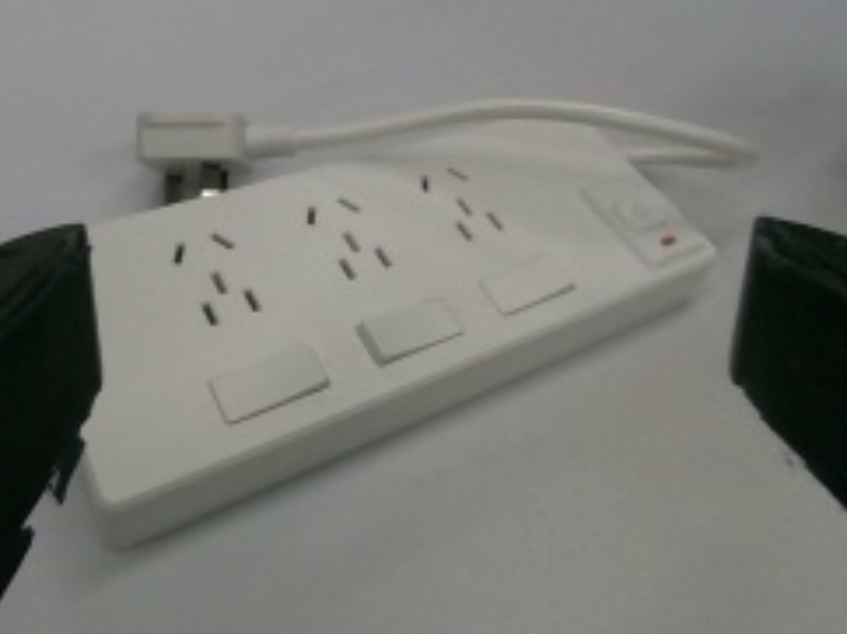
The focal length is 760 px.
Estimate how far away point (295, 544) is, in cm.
19.6
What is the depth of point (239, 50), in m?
0.339
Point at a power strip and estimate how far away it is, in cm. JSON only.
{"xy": [323, 299], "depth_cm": 22.1}
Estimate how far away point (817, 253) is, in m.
0.081
